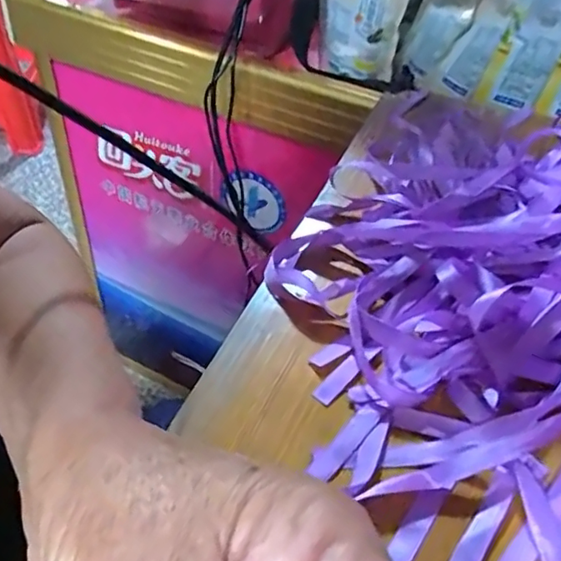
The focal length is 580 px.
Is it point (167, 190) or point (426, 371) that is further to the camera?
point (167, 190)

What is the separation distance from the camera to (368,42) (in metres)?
0.544

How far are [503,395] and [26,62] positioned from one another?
5.083 ft

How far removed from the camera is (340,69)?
573 mm

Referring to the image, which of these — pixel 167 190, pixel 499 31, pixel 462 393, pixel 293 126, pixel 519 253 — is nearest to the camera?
pixel 462 393

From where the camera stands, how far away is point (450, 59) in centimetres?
54.7

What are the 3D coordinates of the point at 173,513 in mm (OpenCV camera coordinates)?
(-22, 48, 121)

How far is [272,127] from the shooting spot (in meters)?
0.614

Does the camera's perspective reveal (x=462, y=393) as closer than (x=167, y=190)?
Yes

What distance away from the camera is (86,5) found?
2.111ft

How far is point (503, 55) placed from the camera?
510 mm

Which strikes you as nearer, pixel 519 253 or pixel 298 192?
pixel 519 253

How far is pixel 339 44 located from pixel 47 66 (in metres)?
0.391

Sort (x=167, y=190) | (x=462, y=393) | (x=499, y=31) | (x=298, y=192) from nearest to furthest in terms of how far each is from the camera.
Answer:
1. (x=462, y=393)
2. (x=499, y=31)
3. (x=298, y=192)
4. (x=167, y=190)

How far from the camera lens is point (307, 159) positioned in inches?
24.62

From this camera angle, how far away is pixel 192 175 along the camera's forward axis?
718mm

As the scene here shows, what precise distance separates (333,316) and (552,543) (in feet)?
0.452

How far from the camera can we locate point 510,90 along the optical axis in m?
0.536

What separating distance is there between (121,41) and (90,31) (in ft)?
0.160

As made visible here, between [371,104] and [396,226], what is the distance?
0.790ft

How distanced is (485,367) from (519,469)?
0.051 m

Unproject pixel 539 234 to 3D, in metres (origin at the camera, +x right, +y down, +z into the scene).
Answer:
(0.139, -0.025, 0.324)

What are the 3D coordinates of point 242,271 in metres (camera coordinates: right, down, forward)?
(-0.053, -0.013, 0.785)
